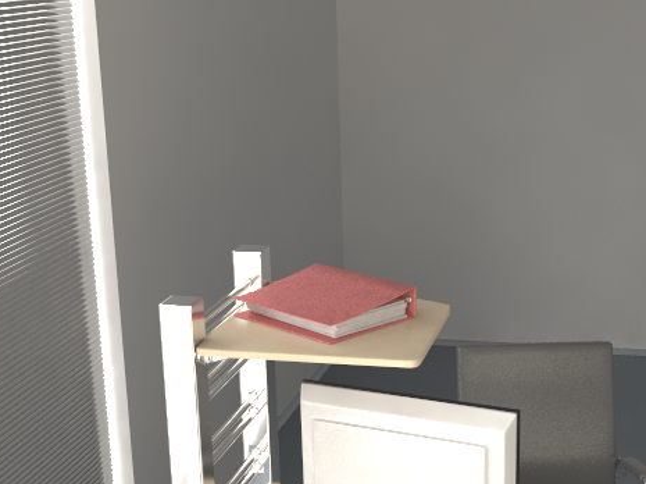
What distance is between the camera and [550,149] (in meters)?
6.83

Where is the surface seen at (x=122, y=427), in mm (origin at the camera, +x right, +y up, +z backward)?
(-713, -661, -4354)

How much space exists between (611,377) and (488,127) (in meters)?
3.23

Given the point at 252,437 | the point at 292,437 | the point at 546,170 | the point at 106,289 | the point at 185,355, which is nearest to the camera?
the point at 185,355

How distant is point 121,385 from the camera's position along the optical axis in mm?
4315

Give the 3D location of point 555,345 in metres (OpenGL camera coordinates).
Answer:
(0.73, -0.32, -3.85)

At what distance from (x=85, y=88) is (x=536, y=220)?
138 inches

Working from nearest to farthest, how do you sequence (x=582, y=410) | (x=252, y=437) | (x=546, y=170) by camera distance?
(x=252, y=437)
(x=582, y=410)
(x=546, y=170)

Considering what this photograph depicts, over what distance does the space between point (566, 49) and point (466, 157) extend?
799 millimetres

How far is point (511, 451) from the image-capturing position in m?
2.60

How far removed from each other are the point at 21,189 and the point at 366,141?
11.8ft

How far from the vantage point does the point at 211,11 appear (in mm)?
5051

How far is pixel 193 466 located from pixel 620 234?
466 cm

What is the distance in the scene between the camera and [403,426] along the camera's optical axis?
2.69 meters

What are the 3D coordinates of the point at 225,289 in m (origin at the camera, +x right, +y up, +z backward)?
(-0.42, -0.21, -5.30)

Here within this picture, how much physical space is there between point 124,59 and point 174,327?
190 centimetres

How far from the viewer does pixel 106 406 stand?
14.2 feet

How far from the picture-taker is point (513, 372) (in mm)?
3847

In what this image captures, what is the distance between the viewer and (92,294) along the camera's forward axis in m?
4.19

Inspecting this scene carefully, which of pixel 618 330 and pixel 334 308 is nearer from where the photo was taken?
pixel 334 308

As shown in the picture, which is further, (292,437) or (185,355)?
(292,437)

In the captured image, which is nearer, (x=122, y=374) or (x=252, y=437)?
(x=252, y=437)

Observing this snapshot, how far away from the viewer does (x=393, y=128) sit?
7.03 metres
